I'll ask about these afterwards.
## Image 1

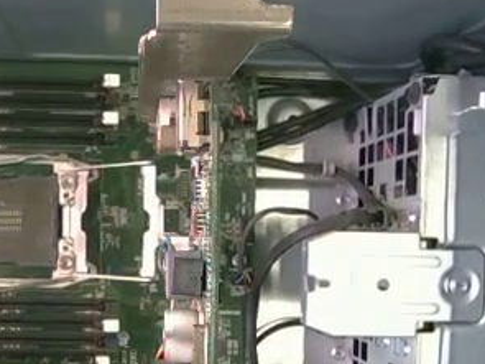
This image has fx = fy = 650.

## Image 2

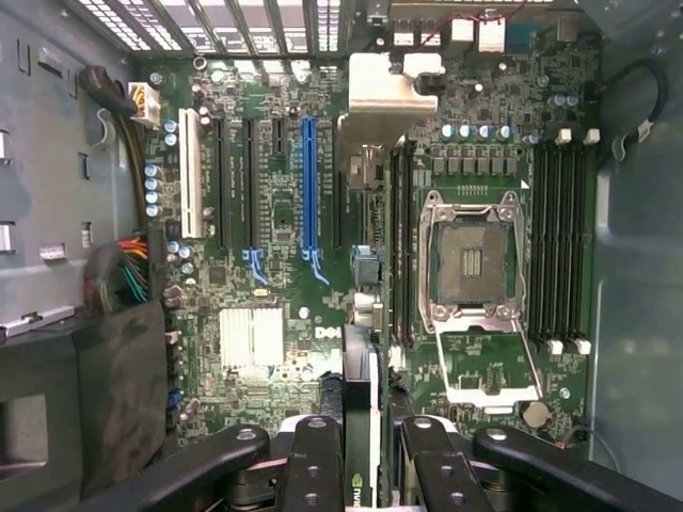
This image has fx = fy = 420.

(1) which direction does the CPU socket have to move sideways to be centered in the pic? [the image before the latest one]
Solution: right
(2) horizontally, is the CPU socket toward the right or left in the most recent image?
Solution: right
